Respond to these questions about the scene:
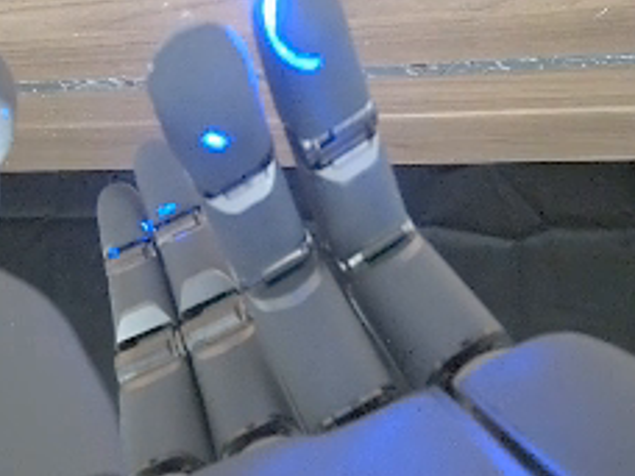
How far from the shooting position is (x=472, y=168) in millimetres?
661

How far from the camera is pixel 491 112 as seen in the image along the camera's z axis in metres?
0.495

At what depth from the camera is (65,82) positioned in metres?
0.415

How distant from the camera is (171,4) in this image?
0.315 m

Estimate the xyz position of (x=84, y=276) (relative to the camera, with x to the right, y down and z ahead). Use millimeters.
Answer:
(-265, 41, 678)

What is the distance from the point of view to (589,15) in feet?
1.119

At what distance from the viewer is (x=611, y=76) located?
425 mm

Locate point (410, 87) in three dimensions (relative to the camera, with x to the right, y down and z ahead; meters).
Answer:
(0.059, -0.091, 0.438)

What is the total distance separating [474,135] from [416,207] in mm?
121

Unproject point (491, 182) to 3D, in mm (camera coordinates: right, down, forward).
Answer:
(170, -48, 658)

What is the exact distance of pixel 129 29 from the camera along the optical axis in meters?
0.342

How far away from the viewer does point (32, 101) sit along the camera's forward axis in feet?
1.484

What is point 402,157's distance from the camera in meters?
0.633
